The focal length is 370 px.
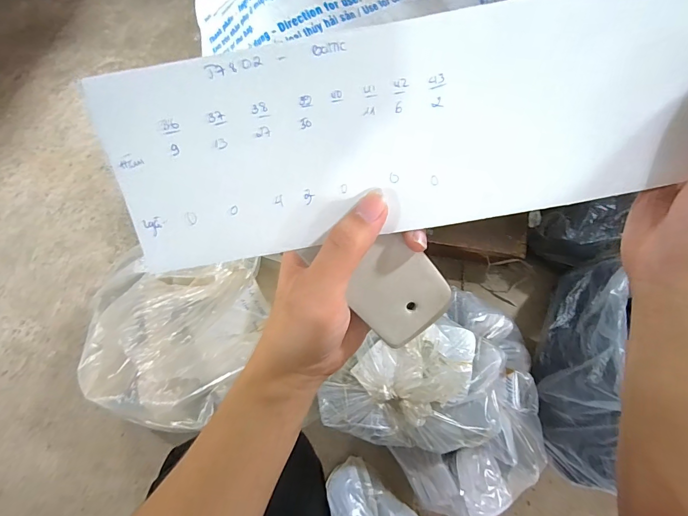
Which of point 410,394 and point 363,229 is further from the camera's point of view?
point 410,394

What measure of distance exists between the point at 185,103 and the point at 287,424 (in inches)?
7.49

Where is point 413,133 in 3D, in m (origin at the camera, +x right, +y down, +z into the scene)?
(0.036, -0.063, 0.181)

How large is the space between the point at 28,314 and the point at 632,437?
3.218 ft

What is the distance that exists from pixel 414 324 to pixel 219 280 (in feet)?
0.976

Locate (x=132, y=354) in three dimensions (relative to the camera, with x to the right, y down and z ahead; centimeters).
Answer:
(-26.4, 11.9, 48.5)

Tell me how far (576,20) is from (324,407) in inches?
19.38

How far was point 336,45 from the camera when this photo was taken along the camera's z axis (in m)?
0.168

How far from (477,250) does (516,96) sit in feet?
1.737

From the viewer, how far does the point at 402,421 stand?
475 mm

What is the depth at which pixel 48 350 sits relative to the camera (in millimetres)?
754

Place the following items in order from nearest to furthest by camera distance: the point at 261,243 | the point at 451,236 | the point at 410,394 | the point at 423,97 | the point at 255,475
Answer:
the point at 423,97
the point at 261,243
the point at 255,475
the point at 410,394
the point at 451,236

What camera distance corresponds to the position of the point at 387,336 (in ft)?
0.723

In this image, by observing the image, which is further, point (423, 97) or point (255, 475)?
point (255, 475)

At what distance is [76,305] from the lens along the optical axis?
2.540 feet

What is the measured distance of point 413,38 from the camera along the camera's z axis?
6.45 inches

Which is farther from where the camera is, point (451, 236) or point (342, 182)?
point (451, 236)

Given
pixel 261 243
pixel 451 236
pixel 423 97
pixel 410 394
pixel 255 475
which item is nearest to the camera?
pixel 423 97

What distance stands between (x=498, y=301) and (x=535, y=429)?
0.257m

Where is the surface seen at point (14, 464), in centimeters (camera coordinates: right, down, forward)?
(-56.6, 35.4, 69.1)

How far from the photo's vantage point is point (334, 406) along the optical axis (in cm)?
50.6

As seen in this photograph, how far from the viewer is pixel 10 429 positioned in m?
0.711

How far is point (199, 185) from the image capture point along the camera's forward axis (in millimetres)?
186
